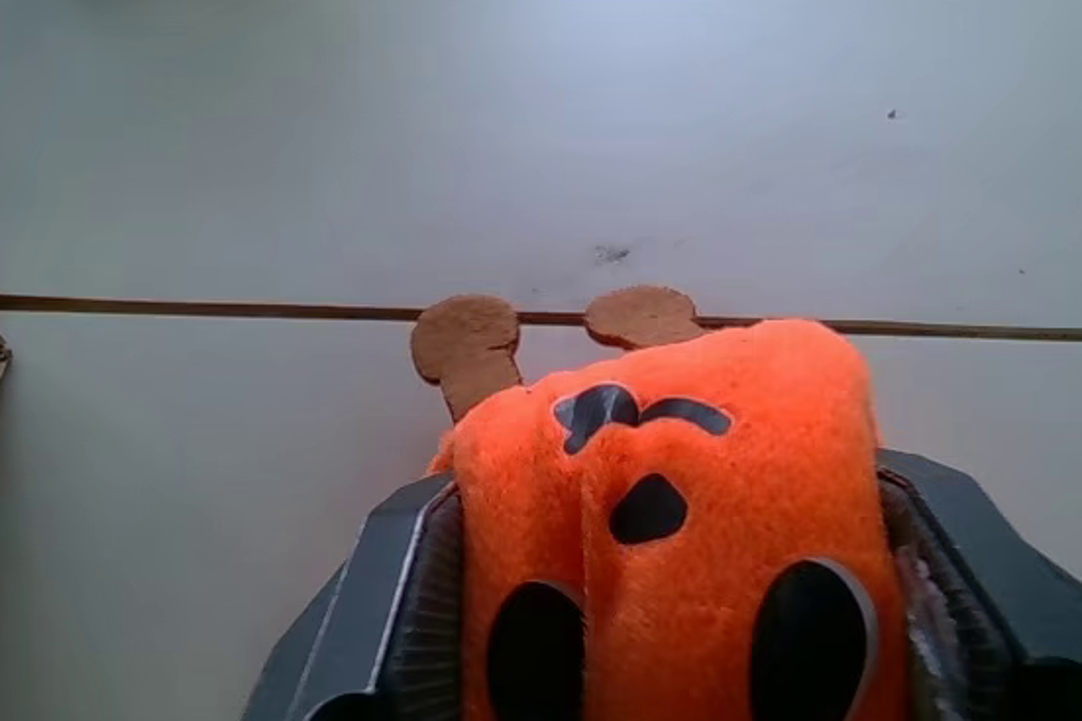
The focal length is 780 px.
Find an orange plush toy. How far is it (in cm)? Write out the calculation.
Position in the image: (684, 610)
Endpoints: (467, 588), (889, 550)
Apparent size = √((889 - 467)² + (588 - 550)²) = 424 px
Actual size ≈ 4.3 cm
Distance = focal length × actual size / apparent size = 780 × 4.3 / 424 = 7.9 cm
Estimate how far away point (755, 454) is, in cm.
7.9
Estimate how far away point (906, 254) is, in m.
0.141
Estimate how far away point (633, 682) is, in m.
0.073
